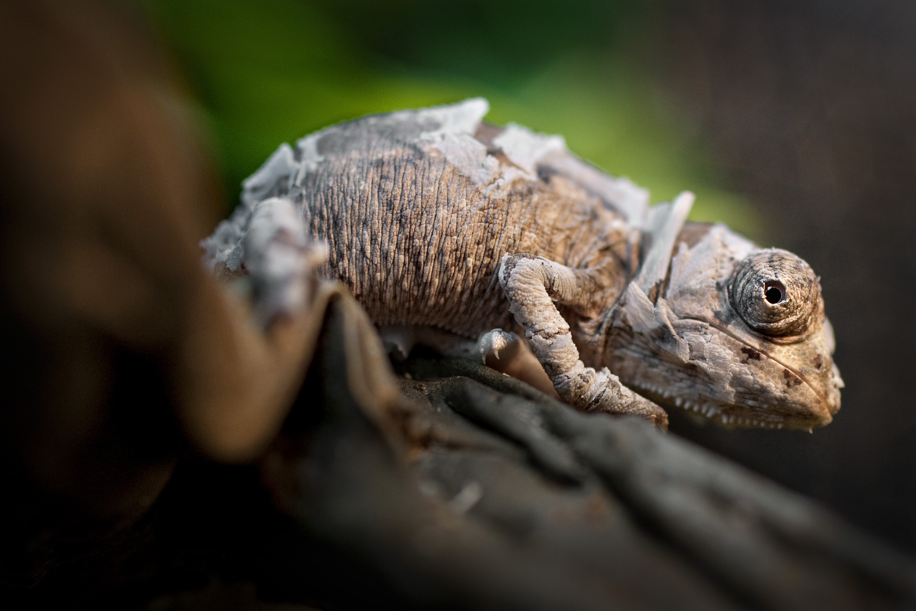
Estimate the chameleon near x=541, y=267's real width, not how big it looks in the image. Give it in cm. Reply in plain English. The chameleon near x=541, y=267 is approximately 2.7 centimeters in width.
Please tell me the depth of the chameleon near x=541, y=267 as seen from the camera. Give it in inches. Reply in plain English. The depth of the chameleon near x=541, y=267 is 3.2 inches.
